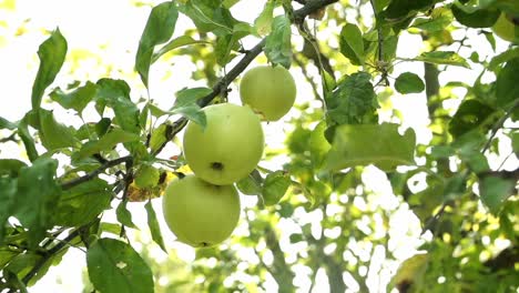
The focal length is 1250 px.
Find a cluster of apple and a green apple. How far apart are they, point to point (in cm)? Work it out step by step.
Cluster of apple: pixel (224, 157), depth ≈ 109.5 cm
Green apple: pixel (224, 143), depth ≈ 109.7 cm
Gap across the image ≈ 1.2 cm
Depth gap = 109.7 - 109.5 = 0.2 cm
Total distance = √(gap across the image² + depth gap²) = √(1.2² + 0.2²) = 1.2 cm
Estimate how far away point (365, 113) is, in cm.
112.6
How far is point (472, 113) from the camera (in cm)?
103.9
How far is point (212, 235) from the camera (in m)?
1.175
